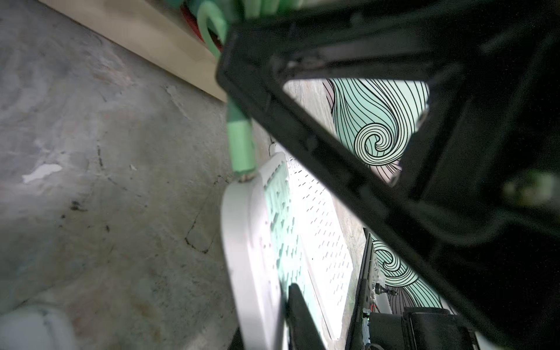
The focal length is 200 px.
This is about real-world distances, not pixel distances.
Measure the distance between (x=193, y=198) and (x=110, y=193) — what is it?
4.4 centimetres

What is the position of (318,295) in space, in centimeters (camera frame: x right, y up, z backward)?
(5.1, -13.2, -23.7)

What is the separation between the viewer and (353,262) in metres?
0.400

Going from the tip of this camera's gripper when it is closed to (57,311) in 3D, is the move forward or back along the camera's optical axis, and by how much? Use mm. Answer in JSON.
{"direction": "back", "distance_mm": 22}

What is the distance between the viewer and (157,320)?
0.097 meters

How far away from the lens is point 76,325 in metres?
0.077

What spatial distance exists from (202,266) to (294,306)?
71 mm

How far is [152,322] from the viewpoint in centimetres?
9.6

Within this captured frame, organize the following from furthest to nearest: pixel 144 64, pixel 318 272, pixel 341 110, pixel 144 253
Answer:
pixel 341 110 → pixel 318 272 → pixel 144 64 → pixel 144 253

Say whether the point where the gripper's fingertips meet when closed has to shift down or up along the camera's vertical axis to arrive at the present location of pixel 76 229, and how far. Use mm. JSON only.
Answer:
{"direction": "up", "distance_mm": 31}

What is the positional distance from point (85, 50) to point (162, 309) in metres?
0.129

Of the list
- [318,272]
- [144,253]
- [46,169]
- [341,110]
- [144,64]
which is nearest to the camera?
[46,169]

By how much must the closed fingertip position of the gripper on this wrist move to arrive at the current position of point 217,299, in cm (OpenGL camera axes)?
(-3.8, -2.2, -3.1)

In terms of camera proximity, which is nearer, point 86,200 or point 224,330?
point 86,200

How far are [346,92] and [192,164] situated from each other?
54.2cm

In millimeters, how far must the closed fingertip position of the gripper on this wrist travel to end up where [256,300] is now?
49

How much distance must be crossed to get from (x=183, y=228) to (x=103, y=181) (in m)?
0.046

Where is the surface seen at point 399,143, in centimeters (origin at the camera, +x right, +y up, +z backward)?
(33.7, 9.1, -53.4)

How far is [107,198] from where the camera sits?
3.66 inches

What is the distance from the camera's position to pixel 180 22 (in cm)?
10.7

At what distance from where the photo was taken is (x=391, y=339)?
0.302m

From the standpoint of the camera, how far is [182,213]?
0.399ft

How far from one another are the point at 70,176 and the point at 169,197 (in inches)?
1.69

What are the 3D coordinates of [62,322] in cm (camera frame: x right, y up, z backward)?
(-8.1, -5.1, -7.4)

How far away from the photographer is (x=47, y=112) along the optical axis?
8.3 cm

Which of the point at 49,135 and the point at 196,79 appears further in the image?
the point at 196,79

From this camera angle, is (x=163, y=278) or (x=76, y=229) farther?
(x=163, y=278)
